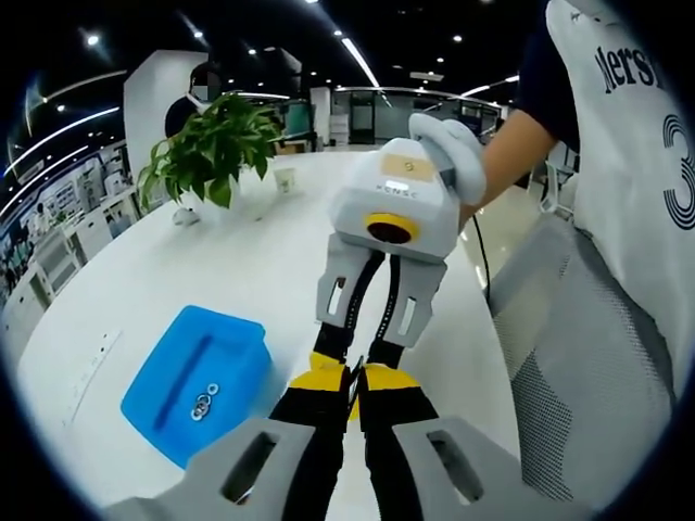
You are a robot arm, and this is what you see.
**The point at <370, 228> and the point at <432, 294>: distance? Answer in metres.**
~0.067 m

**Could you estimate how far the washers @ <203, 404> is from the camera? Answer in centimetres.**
~16.8 cm

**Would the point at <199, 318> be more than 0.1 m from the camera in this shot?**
yes

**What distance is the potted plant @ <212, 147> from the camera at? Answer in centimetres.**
~35.3 cm

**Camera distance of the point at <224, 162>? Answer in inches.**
~16.4 in

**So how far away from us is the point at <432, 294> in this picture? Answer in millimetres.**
~146 mm

